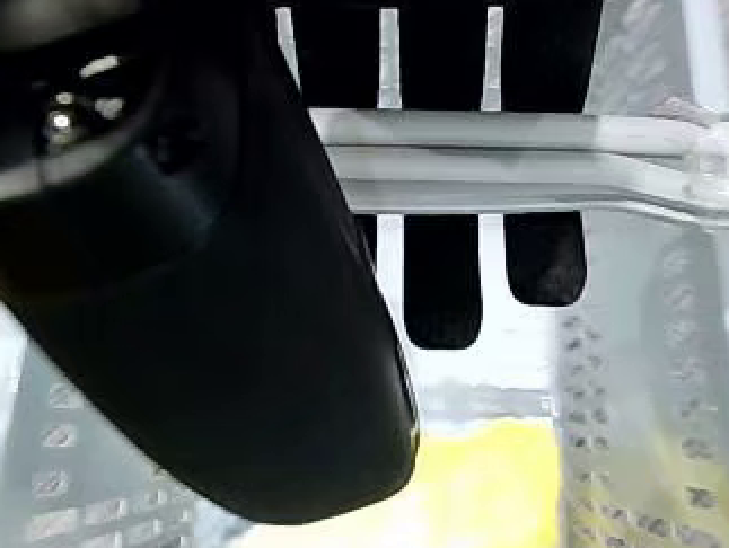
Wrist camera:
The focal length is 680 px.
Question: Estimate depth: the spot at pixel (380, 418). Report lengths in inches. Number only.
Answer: 3.4

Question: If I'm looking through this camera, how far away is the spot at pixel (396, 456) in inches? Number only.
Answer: 3.7

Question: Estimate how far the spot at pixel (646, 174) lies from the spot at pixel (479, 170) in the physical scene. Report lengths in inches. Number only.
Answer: 1.0

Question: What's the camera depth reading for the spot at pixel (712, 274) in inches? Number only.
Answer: 8.7

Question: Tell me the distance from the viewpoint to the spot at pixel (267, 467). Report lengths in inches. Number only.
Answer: 3.3

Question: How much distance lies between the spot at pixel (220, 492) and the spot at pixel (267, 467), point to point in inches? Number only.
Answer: 0.4

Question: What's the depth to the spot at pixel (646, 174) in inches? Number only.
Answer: 3.8

